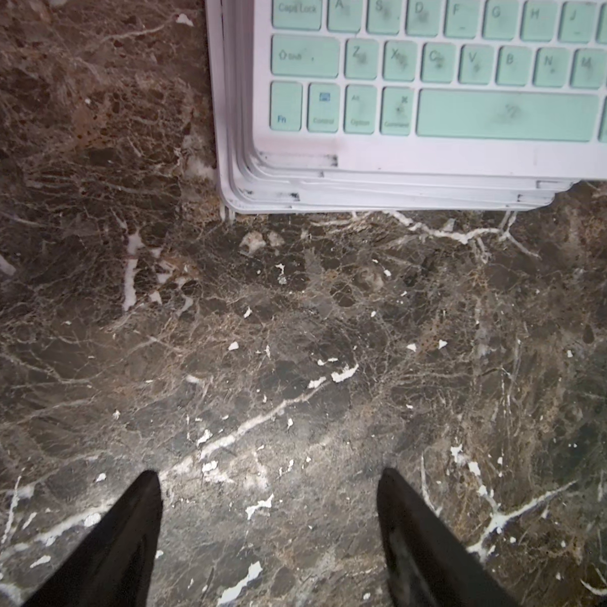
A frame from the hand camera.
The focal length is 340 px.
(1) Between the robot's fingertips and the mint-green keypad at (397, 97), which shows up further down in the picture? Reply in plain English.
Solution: In the picture, the robot's fingertips appear further down.
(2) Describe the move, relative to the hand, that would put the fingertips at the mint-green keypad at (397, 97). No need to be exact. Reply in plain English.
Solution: That's 65 mm to the right, 93 mm up and 129 mm forward.
